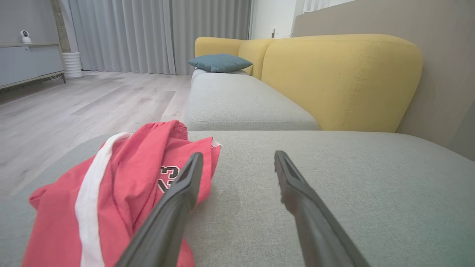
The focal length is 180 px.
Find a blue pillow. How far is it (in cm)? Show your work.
Pixel: (218, 62)
Edges: (188, 61), (252, 64)
Size in the image = √((252 − 188)² + (64 − 61)²) = 64 px
True size ≈ 64.8 cm
Distance = focal length × true size ÷ size in the image = 180 × 64.8 ÷ 64 = 182.2 cm
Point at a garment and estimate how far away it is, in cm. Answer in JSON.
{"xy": [111, 192], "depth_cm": 17.9}
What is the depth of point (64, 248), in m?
0.16
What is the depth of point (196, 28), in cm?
322.1
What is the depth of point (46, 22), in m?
2.29
